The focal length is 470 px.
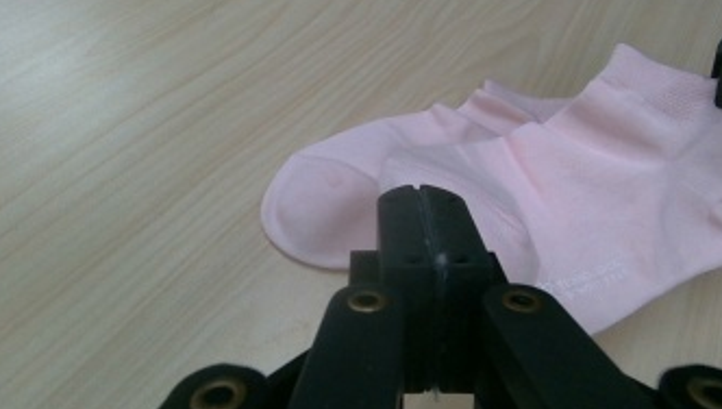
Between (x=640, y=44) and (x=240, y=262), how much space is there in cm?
30.4

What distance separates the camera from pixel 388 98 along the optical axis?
254mm

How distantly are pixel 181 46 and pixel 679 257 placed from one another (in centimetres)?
25.5

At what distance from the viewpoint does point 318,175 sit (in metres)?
0.213

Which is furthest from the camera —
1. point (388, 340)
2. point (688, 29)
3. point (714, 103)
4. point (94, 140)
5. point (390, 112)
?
point (688, 29)

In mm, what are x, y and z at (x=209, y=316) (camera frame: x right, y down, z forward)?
(-58, 43, 181)

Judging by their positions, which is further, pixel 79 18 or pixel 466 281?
pixel 79 18

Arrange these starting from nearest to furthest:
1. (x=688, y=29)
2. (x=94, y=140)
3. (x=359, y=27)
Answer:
1. (x=94, y=140)
2. (x=359, y=27)
3. (x=688, y=29)

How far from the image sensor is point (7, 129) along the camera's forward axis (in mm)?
215

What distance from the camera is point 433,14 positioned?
0.302 meters

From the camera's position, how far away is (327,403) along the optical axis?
5.4 cm

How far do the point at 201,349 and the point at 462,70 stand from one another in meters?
0.203

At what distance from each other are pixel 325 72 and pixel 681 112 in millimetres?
169

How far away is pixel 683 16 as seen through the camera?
349mm

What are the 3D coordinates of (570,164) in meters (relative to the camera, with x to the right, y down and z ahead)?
(0.082, -0.016, 0.181)

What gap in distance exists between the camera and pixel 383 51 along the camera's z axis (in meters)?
0.275

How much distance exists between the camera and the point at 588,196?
0.177m

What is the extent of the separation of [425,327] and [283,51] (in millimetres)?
219

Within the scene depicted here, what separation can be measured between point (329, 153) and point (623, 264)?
0.429ft

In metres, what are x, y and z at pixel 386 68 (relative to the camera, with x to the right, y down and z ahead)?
(0.014, -0.078, 0.267)

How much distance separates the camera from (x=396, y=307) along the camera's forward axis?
71 mm

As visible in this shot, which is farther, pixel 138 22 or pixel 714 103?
pixel 138 22

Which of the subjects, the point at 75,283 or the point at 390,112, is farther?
the point at 390,112
